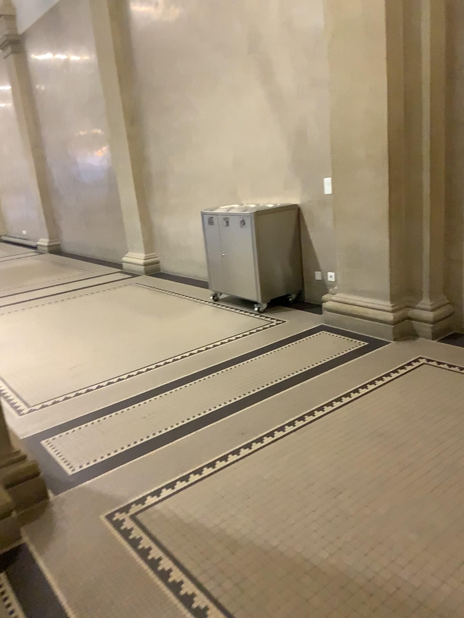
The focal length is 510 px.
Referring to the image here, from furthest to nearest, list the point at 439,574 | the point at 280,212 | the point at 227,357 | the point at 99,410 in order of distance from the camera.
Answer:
1. the point at 280,212
2. the point at 227,357
3. the point at 99,410
4. the point at 439,574

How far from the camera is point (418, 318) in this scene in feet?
13.1

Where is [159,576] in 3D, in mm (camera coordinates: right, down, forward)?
(-266, 1024, 1912)

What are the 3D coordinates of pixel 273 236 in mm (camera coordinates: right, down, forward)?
(404, -630, 4922)

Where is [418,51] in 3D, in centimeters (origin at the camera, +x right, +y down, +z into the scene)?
(133, -179, 365)

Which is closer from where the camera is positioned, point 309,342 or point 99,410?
point 99,410

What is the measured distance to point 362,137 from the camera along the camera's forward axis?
394cm

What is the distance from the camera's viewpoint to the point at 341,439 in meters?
2.71

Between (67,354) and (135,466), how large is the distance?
2.01 meters

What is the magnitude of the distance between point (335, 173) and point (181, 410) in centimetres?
233

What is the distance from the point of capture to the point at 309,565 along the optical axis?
74.6 inches

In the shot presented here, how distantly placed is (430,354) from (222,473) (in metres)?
1.91

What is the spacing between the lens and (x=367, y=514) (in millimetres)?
2129

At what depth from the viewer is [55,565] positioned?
2.03 m

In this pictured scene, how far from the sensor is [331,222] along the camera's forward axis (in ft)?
14.5

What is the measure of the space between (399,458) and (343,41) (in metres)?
3.02

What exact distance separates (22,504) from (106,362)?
192cm

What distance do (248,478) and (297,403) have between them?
2.63ft

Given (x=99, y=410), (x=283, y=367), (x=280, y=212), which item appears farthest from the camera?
(x=280, y=212)

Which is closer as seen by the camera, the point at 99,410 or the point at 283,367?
the point at 99,410

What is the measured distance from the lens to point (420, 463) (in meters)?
2.42

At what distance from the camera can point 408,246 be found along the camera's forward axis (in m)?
3.99

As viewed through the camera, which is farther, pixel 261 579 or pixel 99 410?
pixel 99 410
